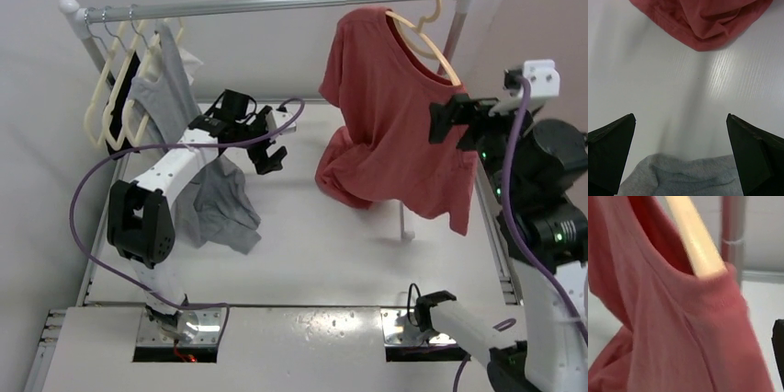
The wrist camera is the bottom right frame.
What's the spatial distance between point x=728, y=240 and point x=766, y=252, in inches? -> I'd say 22.7 inches.
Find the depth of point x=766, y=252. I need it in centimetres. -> I'd estimate 81.1 centimetres.
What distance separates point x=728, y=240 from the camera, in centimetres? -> Close to 25.9 centimetres.
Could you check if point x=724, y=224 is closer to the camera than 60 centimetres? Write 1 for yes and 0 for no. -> 1
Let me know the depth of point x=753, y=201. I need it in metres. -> It's 0.710 metres away.
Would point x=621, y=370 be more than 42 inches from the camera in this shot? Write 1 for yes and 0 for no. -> 0
